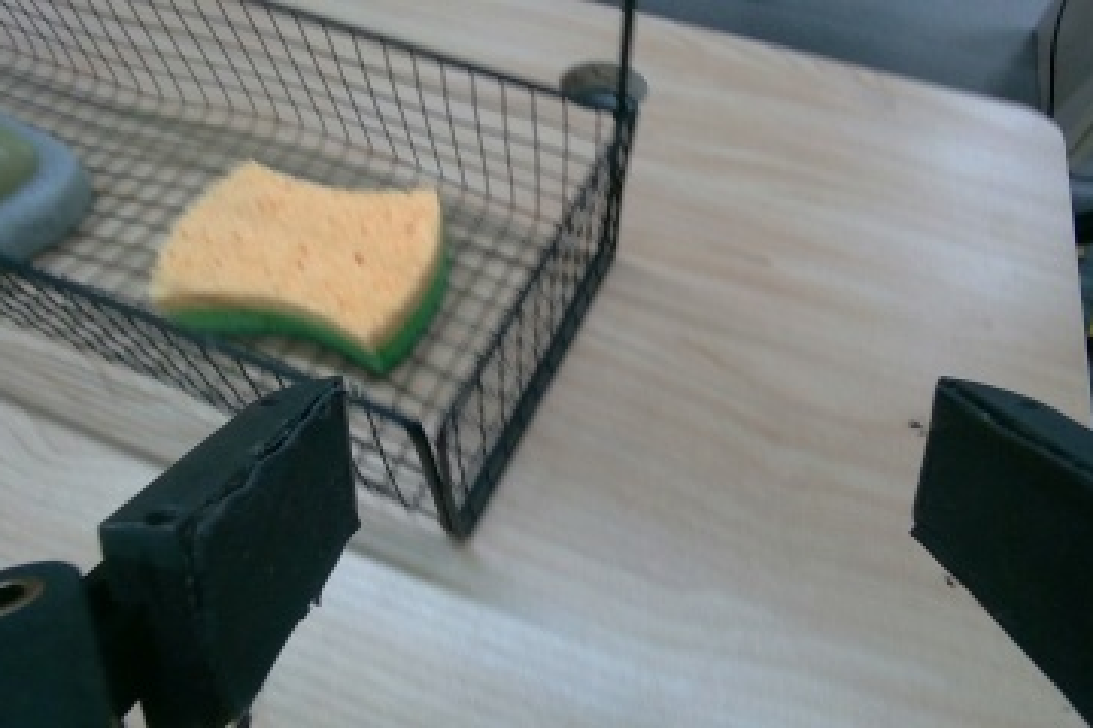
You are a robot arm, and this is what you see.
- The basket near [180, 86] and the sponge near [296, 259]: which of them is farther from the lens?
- the basket
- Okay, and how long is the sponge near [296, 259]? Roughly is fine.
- 10 cm
